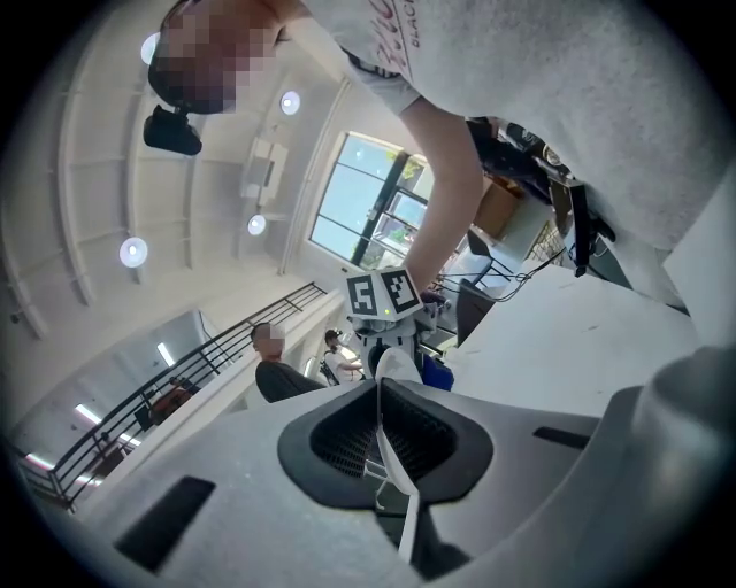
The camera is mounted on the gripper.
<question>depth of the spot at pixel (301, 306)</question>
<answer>From the viewpoint of this photo, the spot at pixel (301, 306) is 4.74 metres away.</answer>
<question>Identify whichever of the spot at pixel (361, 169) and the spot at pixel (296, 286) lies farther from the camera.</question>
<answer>Of the spot at pixel (361, 169) and the spot at pixel (296, 286), the one farther from the camera is the spot at pixel (296, 286).</answer>
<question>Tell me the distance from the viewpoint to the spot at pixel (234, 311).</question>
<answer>The spot at pixel (234, 311) lies at roughly 3.59 metres from the camera.</answer>
